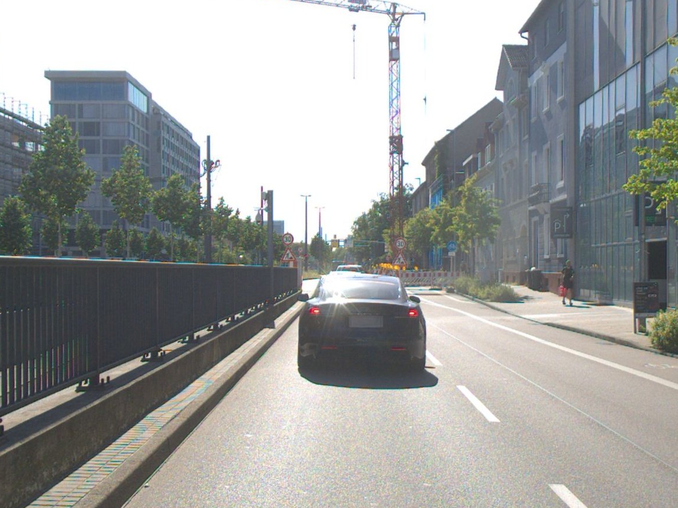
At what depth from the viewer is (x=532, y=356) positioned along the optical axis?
1757cm

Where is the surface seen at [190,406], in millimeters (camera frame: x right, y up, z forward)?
(-1444, -1424, 9272)

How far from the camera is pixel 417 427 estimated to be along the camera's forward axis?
30.0 ft

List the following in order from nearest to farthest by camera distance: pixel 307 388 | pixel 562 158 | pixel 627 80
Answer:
pixel 307 388 → pixel 627 80 → pixel 562 158

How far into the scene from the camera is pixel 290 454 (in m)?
7.81

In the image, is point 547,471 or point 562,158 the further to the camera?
point 562,158

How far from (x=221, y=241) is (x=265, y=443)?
6234 centimetres

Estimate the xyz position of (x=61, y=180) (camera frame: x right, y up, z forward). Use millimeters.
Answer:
(-8505, 2147, 29245)

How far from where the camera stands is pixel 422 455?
7.75 m

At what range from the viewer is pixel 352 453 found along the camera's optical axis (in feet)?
25.8

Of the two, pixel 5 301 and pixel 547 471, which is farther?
pixel 547 471

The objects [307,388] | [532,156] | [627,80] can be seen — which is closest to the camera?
[307,388]

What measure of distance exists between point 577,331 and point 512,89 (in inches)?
1537

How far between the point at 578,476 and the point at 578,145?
41164 millimetres

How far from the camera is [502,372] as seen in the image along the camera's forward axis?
577 inches

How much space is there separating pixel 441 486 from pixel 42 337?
2897 mm

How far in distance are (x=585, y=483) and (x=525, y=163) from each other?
5432 centimetres

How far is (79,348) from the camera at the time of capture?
23.6ft

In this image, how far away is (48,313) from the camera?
646 cm

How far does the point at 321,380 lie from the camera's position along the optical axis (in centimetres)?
1295

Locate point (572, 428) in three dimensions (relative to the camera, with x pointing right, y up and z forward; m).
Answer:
(2.35, -1.66, 9.38)

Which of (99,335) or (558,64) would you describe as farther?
(558,64)

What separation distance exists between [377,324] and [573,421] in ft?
13.9
